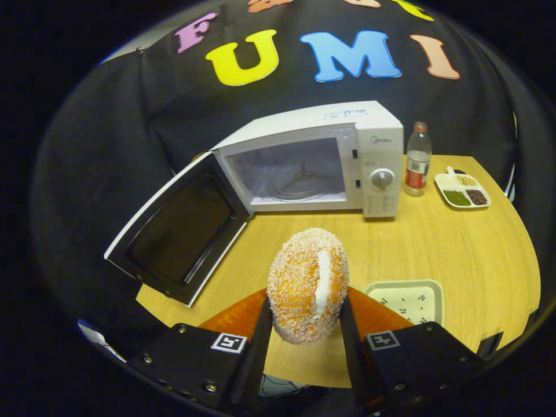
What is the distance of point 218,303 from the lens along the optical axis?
1.132ft

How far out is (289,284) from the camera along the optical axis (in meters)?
0.111

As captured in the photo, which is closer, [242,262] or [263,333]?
[263,333]

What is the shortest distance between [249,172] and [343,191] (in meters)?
0.271

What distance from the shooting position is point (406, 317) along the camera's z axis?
0.191 meters

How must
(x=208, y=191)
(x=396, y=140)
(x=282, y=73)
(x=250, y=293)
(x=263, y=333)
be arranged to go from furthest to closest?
(x=282, y=73) > (x=208, y=191) > (x=250, y=293) > (x=396, y=140) > (x=263, y=333)

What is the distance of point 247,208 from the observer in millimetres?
512

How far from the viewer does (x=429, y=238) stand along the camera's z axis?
0.920ft

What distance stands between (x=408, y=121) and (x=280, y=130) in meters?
0.506

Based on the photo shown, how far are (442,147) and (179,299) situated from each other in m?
1.005

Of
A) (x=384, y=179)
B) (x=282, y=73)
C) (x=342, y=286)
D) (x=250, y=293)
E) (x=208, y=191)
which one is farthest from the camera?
(x=282, y=73)

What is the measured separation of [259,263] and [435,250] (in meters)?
0.380

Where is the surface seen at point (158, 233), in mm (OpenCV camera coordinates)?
(-237, 52, 306)

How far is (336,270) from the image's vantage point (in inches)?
4.31

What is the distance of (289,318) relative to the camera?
0.100 m

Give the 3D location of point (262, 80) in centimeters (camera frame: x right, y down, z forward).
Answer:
(-8.2, -54.8, 53.9)

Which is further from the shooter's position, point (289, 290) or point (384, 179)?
point (384, 179)

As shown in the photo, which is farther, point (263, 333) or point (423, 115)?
point (423, 115)

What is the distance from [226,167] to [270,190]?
157 millimetres

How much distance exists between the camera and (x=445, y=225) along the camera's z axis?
0.921 ft

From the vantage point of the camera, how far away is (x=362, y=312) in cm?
8.7

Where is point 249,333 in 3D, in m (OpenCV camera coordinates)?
(-0.018, 0.075, 0.077)

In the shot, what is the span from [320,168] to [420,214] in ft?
1.100
